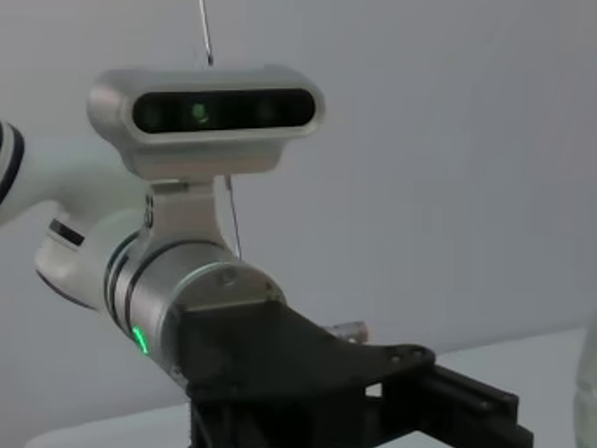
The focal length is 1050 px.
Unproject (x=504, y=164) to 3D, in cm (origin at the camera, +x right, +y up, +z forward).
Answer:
(17.7, 5.1, 90.3)

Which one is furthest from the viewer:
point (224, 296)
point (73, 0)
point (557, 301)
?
point (557, 301)

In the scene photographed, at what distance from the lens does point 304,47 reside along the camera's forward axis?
858mm

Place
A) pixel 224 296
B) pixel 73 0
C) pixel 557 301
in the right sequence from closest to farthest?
1. pixel 224 296
2. pixel 73 0
3. pixel 557 301

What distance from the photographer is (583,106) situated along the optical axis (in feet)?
2.979

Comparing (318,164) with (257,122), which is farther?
(318,164)

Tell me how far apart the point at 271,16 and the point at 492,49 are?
0.188 metres

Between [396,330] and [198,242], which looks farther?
[396,330]

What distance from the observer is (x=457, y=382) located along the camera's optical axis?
0.373 metres

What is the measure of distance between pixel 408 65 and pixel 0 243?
0.359m

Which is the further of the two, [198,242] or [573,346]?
[573,346]

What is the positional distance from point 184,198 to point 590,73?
556mm

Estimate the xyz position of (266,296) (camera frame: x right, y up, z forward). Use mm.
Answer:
(-13, -30, 431)

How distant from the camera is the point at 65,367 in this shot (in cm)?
85.0

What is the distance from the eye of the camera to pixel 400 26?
87.0 cm

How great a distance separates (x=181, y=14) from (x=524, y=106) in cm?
29.9

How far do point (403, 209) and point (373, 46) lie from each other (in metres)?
0.138

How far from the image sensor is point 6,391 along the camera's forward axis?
0.843 metres

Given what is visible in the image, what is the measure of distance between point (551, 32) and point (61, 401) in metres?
0.509

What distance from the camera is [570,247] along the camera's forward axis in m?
0.924

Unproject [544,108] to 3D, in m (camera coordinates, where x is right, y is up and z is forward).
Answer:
(0.210, 0.099, 0.902)

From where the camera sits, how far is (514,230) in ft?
2.995

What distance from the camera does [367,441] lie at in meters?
0.365
